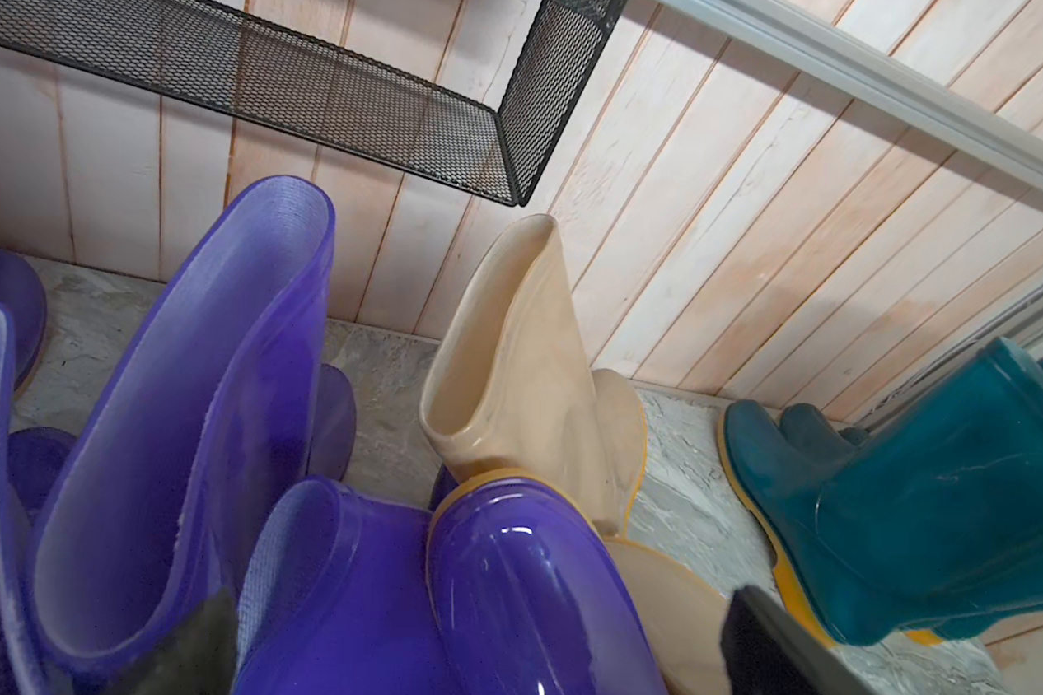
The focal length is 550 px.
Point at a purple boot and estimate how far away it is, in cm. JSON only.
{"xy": [553, 660], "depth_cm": 21.9}
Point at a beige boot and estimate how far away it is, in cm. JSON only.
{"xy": [514, 406], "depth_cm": 25.7}
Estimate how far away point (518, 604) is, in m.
0.23
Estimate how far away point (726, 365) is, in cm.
69.1
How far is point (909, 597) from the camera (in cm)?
44.9
